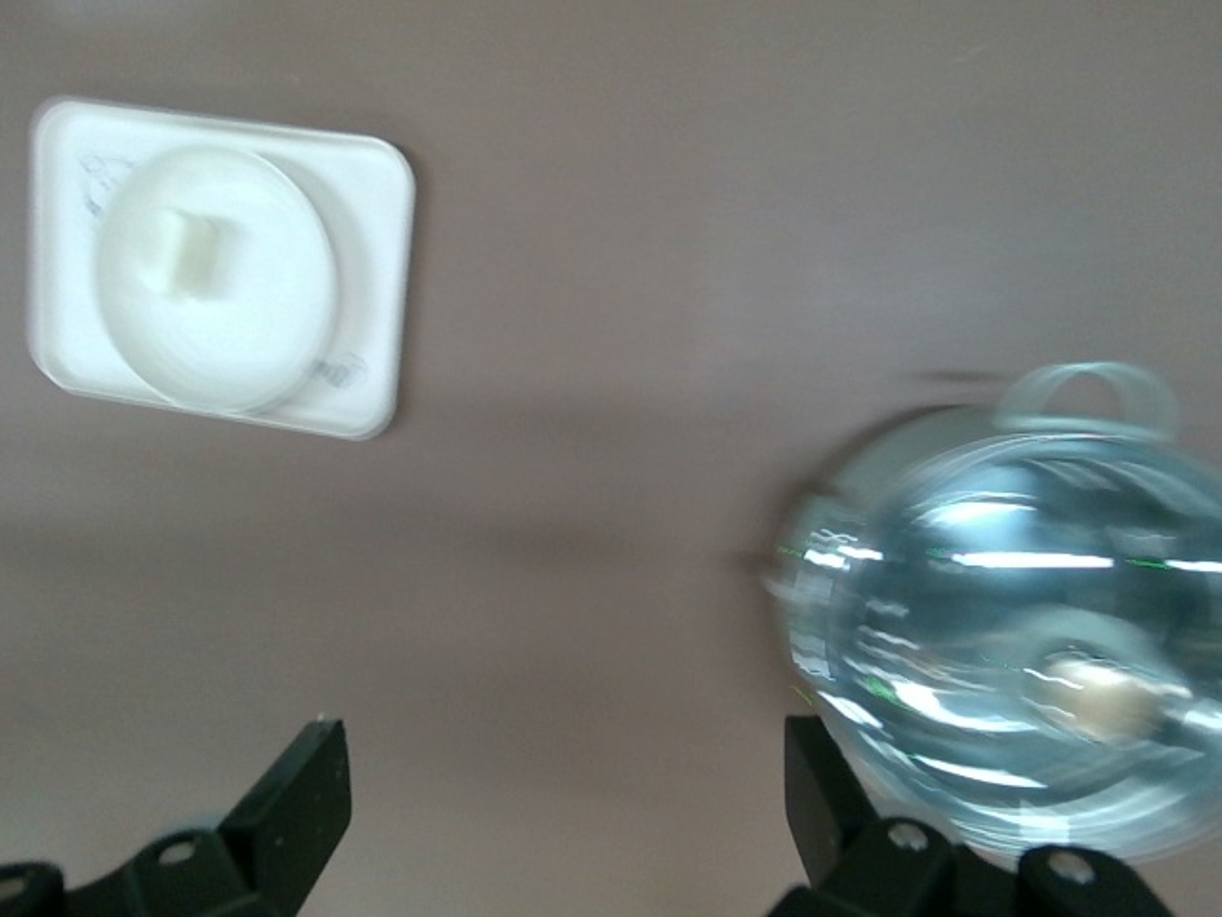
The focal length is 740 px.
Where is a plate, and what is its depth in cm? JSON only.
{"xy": [172, 335], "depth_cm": 58.3}
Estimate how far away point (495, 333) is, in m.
0.548
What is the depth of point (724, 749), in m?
0.567
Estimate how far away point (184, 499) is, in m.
0.606
